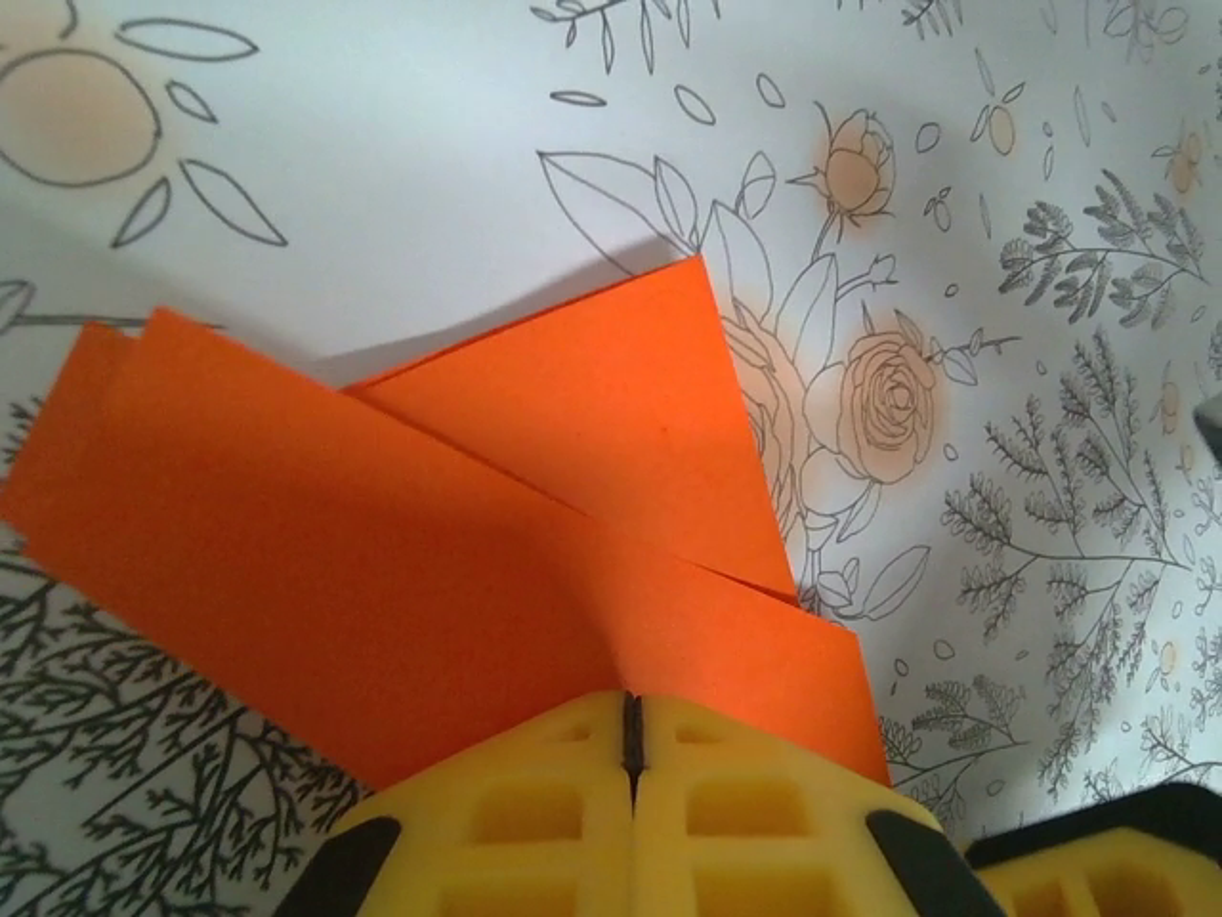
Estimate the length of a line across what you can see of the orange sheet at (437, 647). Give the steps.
Actual span ≈ 3.4 cm
Edge pixels: (373, 784), (516, 482)
Span in the image = √((516 - 373)² + (784 - 482)²) = 334 px
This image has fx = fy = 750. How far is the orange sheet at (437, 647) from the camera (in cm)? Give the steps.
Distance = focal length × actual span / span in the image = 750 × 3.4 / 334 = 7.6 cm
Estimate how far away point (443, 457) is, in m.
0.08
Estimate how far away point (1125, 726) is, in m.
0.18
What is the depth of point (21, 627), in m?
0.06
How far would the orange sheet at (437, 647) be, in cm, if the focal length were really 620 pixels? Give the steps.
Distance = focal length × actual span / span in the image = 620 × 3.4 / 334 = 6.3 cm
